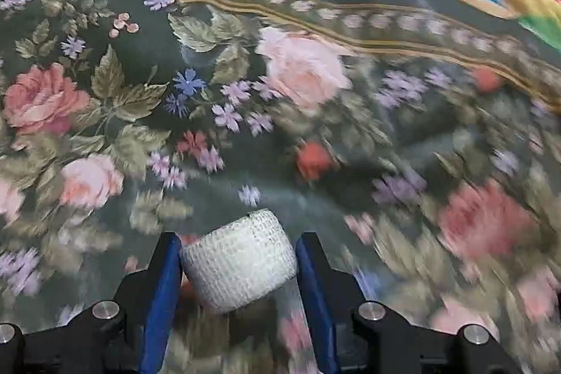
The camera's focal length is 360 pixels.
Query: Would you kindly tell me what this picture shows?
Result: It shows a gripper with blue-padded fingers holding a small white textured roll above a dark floral-patterned surface.
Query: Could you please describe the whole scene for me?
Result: A black gripper with blue pads on its fingers is holding a white, roughly textured roll-shaped object. Beneath it is a dark green fabric or covering printed with pink and red roses, small purple and blue flowers, and leaves. A band with gold lines runs along the upper part of the view, and part of the picture is blurred.
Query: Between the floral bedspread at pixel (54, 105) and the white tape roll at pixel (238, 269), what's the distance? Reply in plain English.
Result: The distance is about 16.1 cm.
